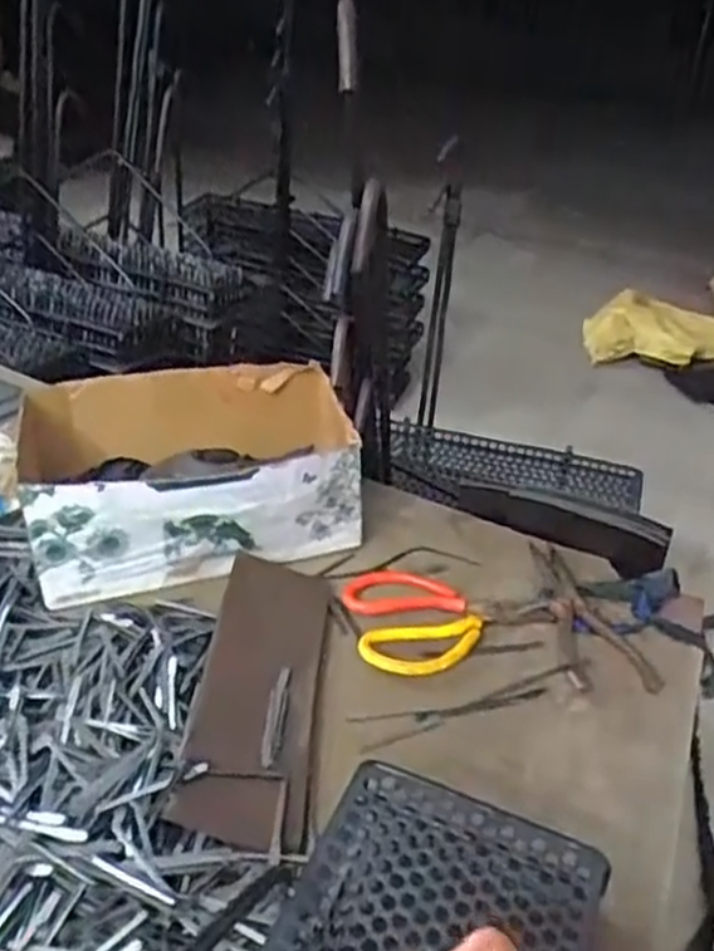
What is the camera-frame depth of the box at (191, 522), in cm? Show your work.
Edges: (20, 503), (360, 440)
True size across the view ~ 32.1 cm
Size in the image = sqrt((360 - 20)**2 + (503 - 440)**2) = 346 px
Focal length ~ 870 px
Depth = focal length * true size / size in the image = 870 * 32.1 / 346 = 80.7 cm
